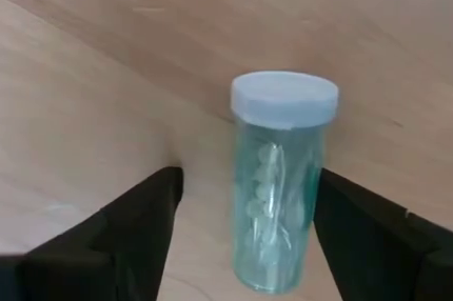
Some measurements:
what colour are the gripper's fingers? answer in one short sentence the gripper's fingers are black.
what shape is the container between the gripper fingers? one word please cylindrical
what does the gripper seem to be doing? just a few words picking up or placing a small bottle
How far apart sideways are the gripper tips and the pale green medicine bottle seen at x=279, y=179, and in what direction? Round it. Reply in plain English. About 1 cm right.
